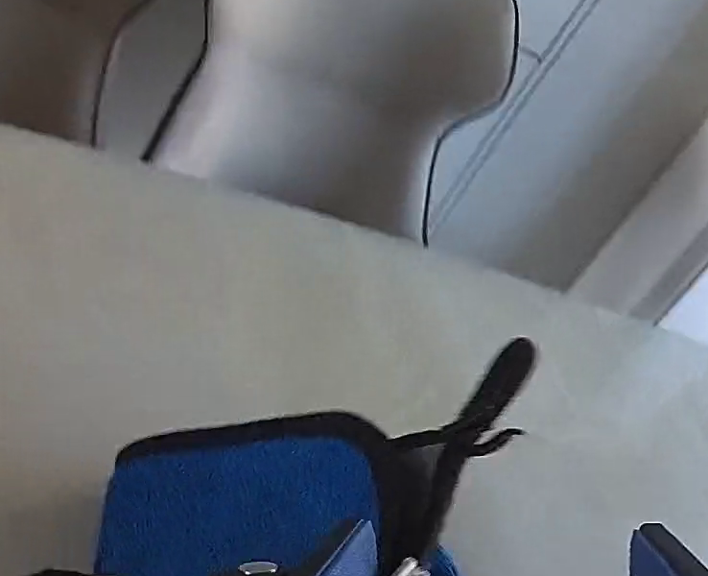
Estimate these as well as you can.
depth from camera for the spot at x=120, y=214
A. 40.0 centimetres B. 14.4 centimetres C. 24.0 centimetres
A
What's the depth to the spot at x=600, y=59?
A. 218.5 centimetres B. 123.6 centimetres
B
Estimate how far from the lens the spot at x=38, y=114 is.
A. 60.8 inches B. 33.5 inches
B
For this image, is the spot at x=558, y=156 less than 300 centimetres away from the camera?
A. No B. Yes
B
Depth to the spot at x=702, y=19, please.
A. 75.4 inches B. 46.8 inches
B
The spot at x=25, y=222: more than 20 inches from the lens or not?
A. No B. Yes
A
